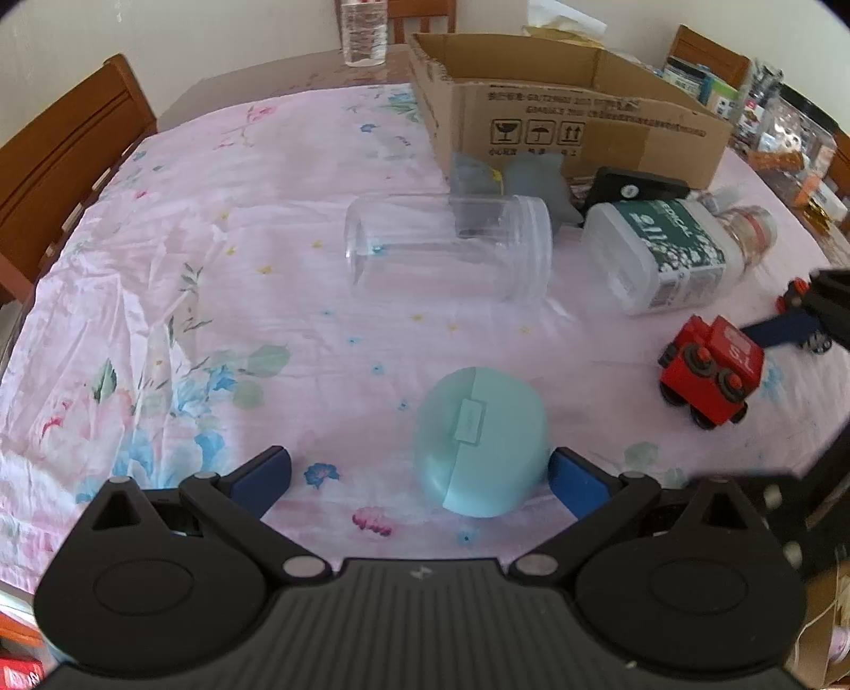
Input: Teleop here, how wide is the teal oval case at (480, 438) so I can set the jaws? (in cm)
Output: 4.6 cm
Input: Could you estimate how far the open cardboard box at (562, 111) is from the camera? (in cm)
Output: 20.7 cm
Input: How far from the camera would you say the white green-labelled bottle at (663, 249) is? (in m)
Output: 0.164 m
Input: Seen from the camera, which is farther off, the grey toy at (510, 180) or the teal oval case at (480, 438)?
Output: The grey toy
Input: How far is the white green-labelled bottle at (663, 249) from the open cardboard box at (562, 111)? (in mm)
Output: 117 mm
